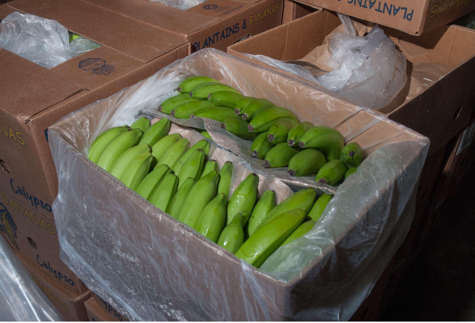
**Question:** Can I get the width of the large green banana at <270, 237>?
**Answer:** 4.2cm

**Question:** distance camera the large green banana at <270, 237>
**Answer:** 78.3cm

